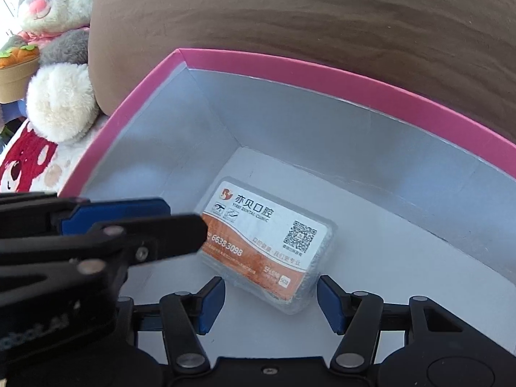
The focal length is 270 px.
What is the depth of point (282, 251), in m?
0.154
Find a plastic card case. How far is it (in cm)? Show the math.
Location: (268, 245)
Edges: (241, 288), (279, 202)
Size in pixels = √((279 − 241)² + (288 − 202)²) = 94 px
True size ≈ 5.8 cm
Distance = focal length × true size / size in pixels = 270 × 5.8 / 94 = 16.7 cm
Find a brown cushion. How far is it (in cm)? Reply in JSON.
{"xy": [344, 24], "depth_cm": 9.0}
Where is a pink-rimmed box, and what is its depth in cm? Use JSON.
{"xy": [308, 68], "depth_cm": 10.2}
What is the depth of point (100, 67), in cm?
23.6
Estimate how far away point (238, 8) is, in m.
0.113
